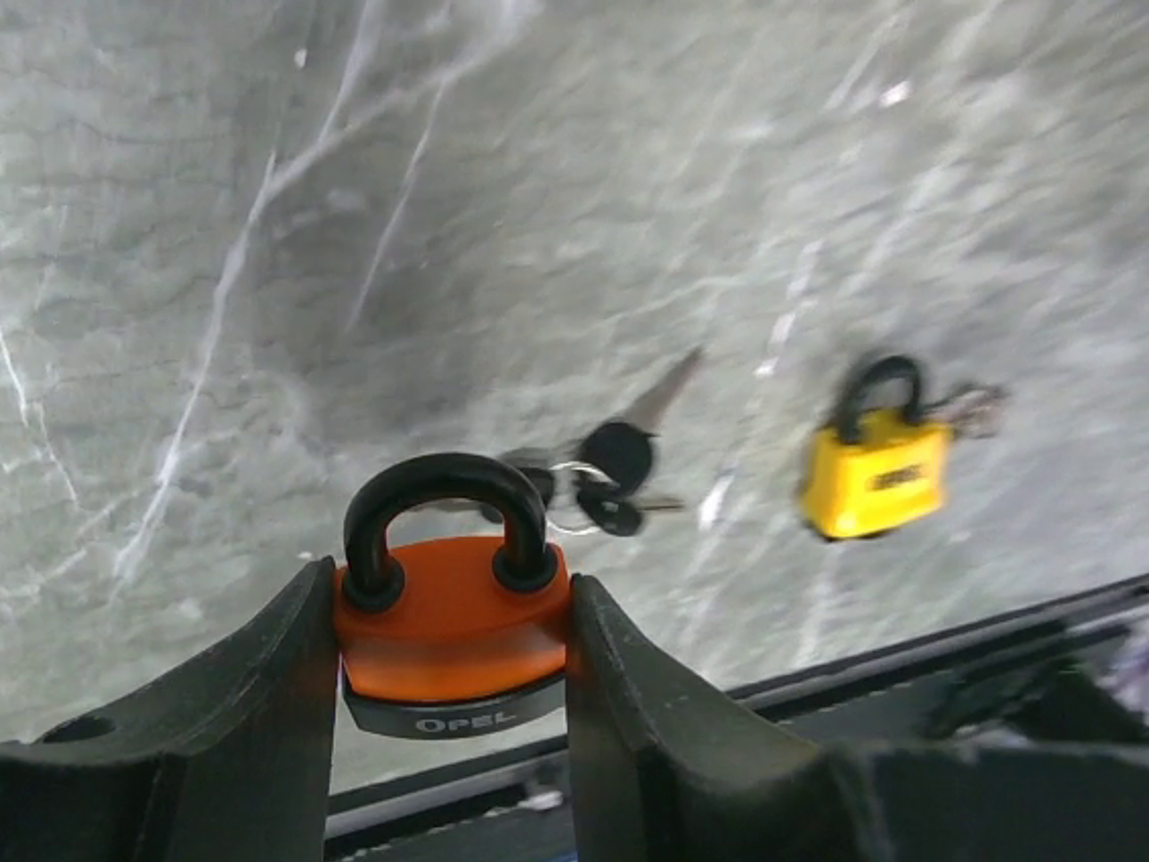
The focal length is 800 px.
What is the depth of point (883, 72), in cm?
21.3
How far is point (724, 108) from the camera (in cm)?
19.9
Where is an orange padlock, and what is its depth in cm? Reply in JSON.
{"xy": [450, 625], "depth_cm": 14.0}
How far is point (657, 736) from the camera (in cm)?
7.7
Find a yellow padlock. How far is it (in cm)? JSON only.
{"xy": [875, 458], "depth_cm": 27.6}
